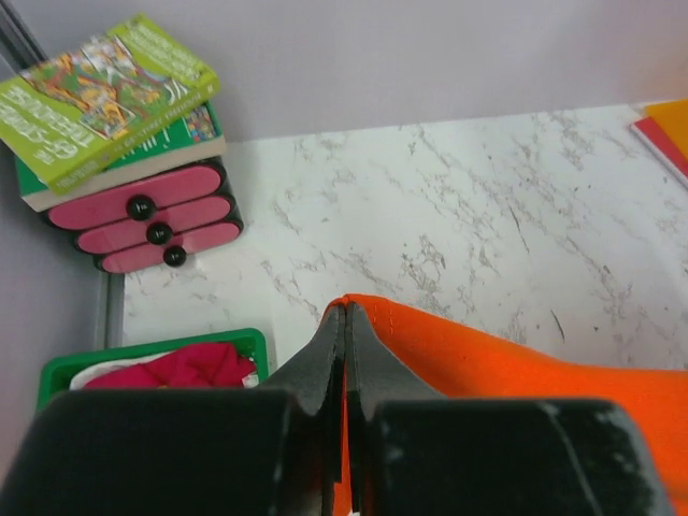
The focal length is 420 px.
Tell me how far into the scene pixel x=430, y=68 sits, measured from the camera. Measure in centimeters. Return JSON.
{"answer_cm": 63.2}
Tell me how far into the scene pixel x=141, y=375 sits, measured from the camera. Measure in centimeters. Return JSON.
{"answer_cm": 46.3}
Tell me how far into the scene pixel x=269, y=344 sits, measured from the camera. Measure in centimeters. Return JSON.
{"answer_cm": 55.3}
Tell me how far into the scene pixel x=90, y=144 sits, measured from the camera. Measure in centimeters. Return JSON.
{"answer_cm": 39.4}
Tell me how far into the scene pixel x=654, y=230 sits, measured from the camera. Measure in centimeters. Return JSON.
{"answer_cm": 66.5}
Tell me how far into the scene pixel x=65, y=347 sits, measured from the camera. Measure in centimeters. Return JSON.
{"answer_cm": 50.8}
